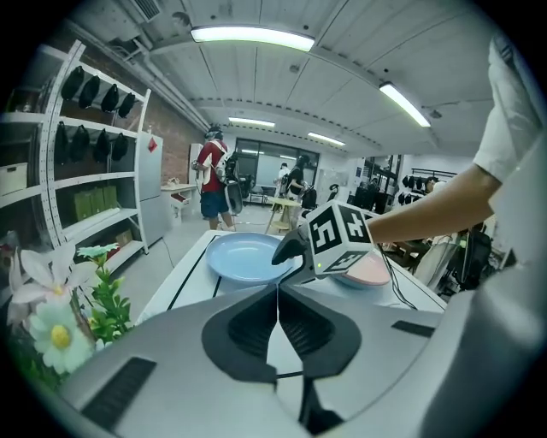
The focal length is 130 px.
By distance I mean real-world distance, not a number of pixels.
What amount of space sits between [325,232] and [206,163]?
69.85 inches

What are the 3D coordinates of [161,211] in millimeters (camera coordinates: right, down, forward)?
(-1791, -139, 1629)

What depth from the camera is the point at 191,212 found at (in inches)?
115.14

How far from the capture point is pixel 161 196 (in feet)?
5.947

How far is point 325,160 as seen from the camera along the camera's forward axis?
198.03 inches

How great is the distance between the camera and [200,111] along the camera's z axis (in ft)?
9.395

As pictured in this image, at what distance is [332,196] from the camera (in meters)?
2.679

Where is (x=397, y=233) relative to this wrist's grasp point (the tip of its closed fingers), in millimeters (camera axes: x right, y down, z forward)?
(187, -33, 54)

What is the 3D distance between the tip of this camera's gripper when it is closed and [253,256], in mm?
311

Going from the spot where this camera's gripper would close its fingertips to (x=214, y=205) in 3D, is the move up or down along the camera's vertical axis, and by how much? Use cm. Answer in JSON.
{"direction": "up", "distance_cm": 26.0}

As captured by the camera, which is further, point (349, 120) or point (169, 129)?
point (349, 120)

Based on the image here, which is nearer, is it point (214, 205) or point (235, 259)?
point (235, 259)

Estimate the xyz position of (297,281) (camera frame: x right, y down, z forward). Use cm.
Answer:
(4.1, 11.5, 23.2)

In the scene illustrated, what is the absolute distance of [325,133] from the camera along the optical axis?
3.632m

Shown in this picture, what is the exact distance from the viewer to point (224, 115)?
320.3cm

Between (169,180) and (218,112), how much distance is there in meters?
2.633

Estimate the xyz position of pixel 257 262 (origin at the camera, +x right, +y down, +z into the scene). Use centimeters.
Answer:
(-5.6, 12.6, 38.0)

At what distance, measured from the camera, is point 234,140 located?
4.482 meters

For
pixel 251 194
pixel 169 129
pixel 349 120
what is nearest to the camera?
pixel 169 129

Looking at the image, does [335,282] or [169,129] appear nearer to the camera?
[335,282]

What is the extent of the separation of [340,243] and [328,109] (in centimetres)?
361.3

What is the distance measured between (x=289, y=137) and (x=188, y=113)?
3.665 meters

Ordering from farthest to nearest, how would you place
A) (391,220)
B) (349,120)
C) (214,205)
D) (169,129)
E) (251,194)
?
(251,194), (349,120), (169,129), (214,205), (391,220)

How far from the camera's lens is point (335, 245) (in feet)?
0.458

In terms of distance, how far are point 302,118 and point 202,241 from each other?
12.243ft

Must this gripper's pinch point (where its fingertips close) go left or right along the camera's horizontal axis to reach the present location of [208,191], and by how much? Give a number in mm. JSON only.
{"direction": "left", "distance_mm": 912}

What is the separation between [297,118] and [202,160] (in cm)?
271.6
